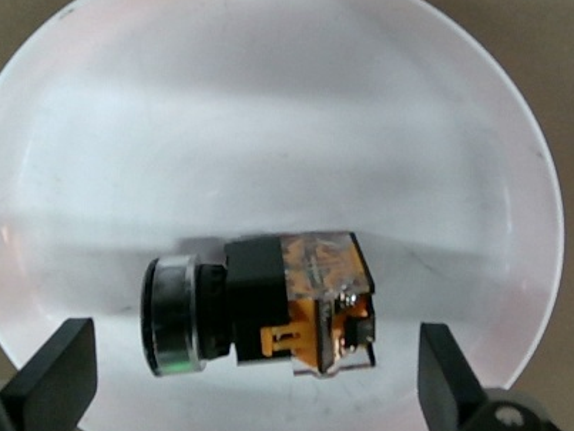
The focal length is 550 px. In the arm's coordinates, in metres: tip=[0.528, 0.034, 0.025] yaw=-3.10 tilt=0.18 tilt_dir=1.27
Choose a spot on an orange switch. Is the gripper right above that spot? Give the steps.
Orange switch: at (261, 321)
Spot straight below the gripper: (262, 336)
Error right in the image ≈ 0.001 m
Error up in the image ≈ 0.010 m
Image right, in the arm's axes = (cos(yaw), sin(yaw)) = (cos(-3.10), sin(-3.10)) = (-0.999, -0.042)
Image up, in the arm's axes = (-sin(yaw), cos(yaw)) = (0.042, -0.999)
Move = error right * image right + error up * image up = 0.001 * (-0.999, -0.042) + 0.010 * (0.042, -0.999) = (-0.001, -0.010) m
Goal = tip + move = (0.528, 0.034) + (-0.001, -0.010) = (0.527, 0.024) m
Distance to move = sqrt((-0.001)^2 + (-0.010)^2) = 0.010 m
Lined up (within 0.02 m)? 0.010 < 0.02, so yes
